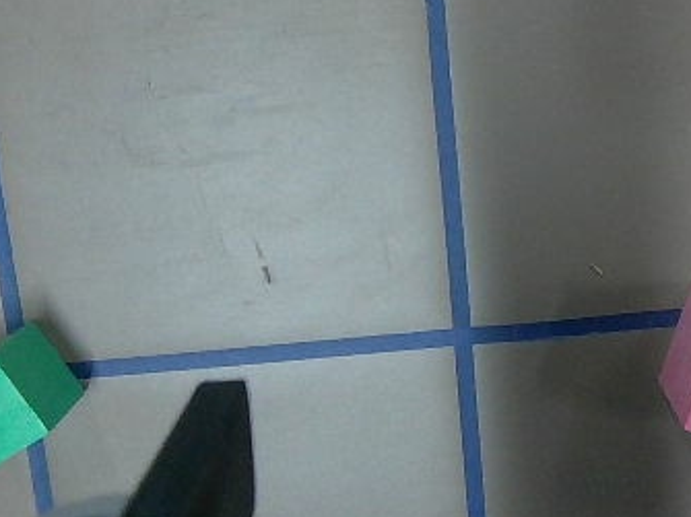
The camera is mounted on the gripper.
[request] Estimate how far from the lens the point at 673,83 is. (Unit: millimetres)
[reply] 477
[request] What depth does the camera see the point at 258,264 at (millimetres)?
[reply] 528
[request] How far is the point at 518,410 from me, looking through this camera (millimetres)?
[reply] 530
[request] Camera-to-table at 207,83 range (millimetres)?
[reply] 507
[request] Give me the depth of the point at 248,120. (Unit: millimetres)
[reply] 509
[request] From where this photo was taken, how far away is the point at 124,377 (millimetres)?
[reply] 551
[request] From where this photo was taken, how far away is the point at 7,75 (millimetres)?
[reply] 516
